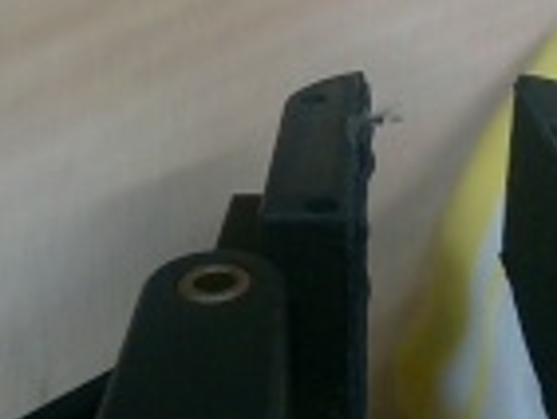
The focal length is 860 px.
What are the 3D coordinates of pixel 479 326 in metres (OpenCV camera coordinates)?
(0.031, 0.018, 0.133)

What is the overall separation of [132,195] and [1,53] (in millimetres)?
35

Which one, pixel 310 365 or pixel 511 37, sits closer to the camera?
pixel 310 365

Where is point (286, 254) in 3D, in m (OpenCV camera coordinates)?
(0.001, 0.004, 0.079)

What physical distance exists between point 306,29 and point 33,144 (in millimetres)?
50

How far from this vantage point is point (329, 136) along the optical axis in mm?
91

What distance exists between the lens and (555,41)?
0.503ft

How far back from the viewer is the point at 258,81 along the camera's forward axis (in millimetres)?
148

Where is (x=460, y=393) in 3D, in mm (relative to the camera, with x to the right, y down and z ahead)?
(27, 27, 129)

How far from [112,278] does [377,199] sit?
43 mm

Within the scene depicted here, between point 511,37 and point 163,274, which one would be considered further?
point 511,37

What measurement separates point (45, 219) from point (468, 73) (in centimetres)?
7.5

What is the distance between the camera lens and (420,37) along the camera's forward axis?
153 millimetres

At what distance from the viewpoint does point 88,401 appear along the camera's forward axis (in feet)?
0.238

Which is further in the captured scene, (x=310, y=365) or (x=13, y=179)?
(x=13, y=179)

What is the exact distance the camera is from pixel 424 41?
0.500 ft

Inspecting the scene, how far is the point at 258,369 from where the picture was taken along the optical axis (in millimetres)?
65

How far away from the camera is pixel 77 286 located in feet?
0.436

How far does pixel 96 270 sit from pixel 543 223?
7.1 centimetres

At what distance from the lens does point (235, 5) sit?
0.154 m

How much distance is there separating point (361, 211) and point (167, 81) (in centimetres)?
6.9
